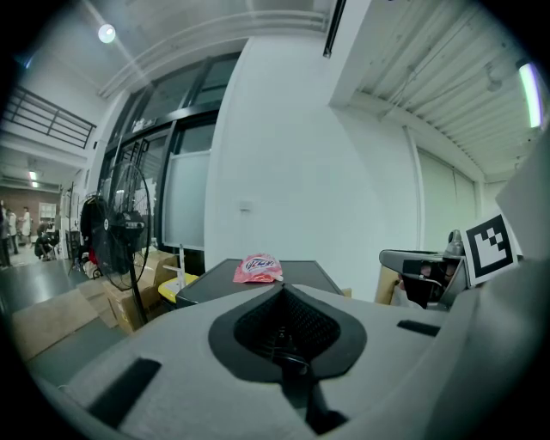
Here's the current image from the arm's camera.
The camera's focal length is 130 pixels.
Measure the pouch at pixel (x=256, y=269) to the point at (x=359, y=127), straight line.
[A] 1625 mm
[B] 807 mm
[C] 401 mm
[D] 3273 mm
A
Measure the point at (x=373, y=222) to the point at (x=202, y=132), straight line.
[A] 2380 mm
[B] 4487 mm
A
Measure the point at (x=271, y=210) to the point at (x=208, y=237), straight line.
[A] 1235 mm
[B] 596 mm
B
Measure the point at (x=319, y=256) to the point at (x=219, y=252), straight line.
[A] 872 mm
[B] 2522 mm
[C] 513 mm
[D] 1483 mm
A
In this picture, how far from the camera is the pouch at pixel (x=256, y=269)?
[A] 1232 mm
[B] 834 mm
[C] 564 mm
C
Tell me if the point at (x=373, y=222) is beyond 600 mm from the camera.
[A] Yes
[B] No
A
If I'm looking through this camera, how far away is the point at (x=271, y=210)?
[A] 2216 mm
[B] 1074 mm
B
